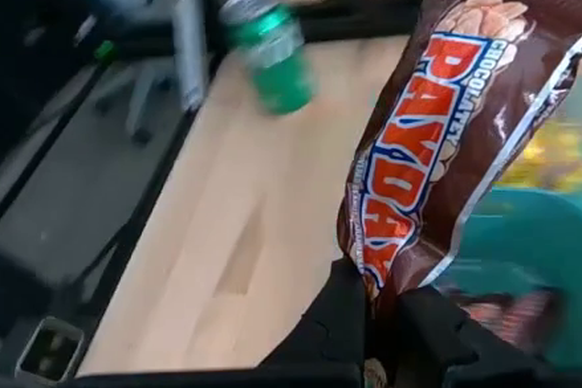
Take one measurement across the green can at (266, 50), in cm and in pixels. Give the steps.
Real size ≈ 6.3 cm
Edges: (245, 61), (301, 34)
Apparent size = √((301 - 245)² + (61 - 34)²) = 62 px
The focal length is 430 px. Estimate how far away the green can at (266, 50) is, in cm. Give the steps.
Distance = focal length · real size / apparent size = 430 · 6.3 / 62 = 43.7 cm
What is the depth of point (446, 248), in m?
0.091
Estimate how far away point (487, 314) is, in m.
0.288
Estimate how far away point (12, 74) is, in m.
1.966
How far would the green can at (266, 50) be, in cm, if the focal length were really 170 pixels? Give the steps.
Distance = focal length · real size / apparent size = 170 · 6.3 / 62 = 17.3 cm
